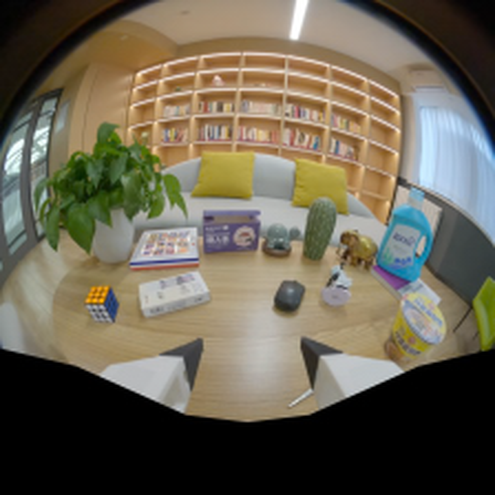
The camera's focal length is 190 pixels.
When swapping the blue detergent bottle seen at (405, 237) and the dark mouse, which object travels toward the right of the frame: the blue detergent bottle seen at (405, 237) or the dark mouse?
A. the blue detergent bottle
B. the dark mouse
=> B
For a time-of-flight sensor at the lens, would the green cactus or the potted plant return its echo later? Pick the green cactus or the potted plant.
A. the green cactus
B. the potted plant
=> A
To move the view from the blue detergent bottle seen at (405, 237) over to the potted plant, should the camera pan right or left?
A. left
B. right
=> A
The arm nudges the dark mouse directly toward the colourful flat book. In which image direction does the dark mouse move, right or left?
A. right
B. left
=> B
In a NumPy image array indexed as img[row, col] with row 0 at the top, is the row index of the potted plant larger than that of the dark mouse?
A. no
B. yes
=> A
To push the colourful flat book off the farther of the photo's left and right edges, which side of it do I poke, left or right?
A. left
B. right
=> A
